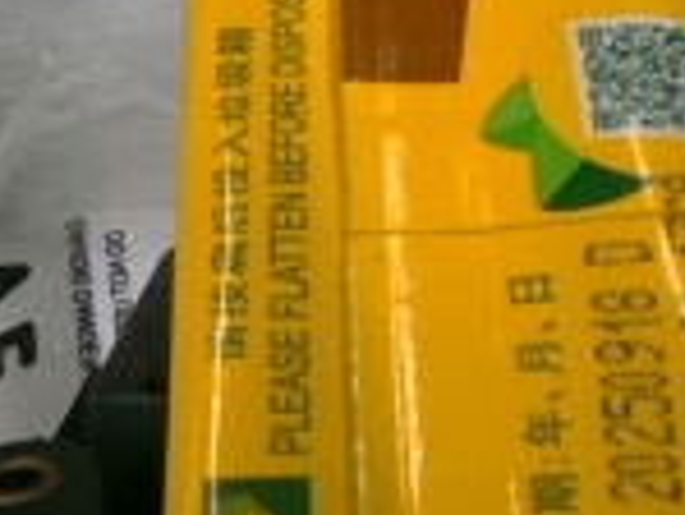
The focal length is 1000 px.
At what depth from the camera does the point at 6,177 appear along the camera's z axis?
0.17 m

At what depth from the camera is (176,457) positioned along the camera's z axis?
0.07m

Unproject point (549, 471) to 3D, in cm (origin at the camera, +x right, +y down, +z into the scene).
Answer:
(1.4, 1.4, 6.7)

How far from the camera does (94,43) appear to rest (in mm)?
164

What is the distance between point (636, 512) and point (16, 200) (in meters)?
0.14

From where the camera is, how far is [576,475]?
0.07 metres

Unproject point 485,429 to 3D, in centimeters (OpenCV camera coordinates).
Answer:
(1.1, 1.3, 7.6)

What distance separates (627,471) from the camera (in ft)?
0.23

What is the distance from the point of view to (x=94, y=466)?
0.07 meters

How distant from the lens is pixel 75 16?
0.17 metres

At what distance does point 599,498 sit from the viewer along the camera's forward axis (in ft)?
0.22
